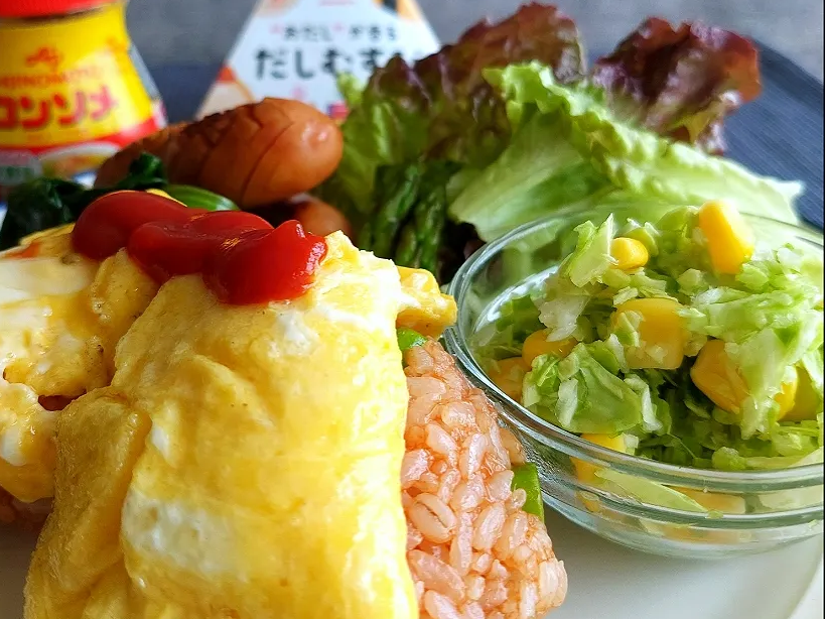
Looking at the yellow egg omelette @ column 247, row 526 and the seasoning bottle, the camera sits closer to the yellow egg omelette.
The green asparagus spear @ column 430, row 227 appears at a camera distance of three hundred sixty-eight millimetres.
